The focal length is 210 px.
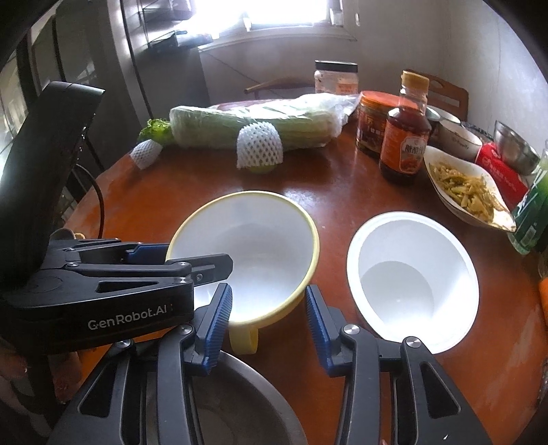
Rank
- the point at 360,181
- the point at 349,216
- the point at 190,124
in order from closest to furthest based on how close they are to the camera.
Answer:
the point at 349,216 < the point at 360,181 < the point at 190,124

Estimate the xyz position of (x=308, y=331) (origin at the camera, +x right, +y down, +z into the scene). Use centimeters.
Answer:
(2.9, 7.4, 14.8)

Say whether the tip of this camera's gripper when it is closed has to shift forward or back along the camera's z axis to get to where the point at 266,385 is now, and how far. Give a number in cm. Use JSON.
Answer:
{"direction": "back", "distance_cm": 3.8}

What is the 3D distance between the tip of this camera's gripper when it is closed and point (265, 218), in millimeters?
70

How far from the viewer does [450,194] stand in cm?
19.9

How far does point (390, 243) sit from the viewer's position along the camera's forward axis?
5.97 inches

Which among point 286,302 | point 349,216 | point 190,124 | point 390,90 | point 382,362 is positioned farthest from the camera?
point 390,90

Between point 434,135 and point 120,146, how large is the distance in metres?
1.18

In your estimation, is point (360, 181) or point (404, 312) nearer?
point (404, 312)

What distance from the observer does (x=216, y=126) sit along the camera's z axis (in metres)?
0.28

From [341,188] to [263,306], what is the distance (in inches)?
7.00

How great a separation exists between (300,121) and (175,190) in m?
0.20

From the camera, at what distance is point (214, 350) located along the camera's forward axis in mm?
75

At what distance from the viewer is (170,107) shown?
2.648 ft

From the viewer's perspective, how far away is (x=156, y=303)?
67 millimetres

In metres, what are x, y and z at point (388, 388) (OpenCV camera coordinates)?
(0.087, 0.114, 0.107)

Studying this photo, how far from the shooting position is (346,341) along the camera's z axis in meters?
0.07

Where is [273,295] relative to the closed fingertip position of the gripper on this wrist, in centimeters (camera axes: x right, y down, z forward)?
(0.1, 0.9, 2.2)

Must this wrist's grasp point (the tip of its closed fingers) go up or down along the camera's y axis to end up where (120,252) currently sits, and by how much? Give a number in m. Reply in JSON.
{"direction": "up", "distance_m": 0.023}

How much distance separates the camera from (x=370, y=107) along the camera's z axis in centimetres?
24.4

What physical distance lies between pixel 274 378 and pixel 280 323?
45 mm

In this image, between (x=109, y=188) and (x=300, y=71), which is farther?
(x=300, y=71)

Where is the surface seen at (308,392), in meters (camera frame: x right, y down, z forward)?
(0.027, 0.112, 0.117)

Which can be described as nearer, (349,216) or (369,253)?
(369,253)

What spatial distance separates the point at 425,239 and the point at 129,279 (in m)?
0.20

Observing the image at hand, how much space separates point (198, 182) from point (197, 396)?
0.874 ft

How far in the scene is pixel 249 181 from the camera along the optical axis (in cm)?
27.4
